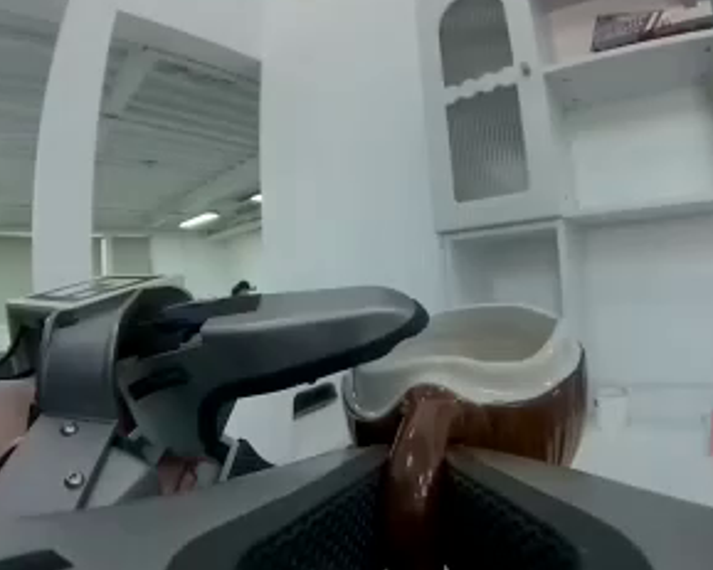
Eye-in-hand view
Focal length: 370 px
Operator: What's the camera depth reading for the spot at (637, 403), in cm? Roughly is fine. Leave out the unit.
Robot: 78
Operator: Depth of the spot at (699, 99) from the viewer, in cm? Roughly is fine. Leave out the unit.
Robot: 60
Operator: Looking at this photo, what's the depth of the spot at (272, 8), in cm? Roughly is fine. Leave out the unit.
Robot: 177
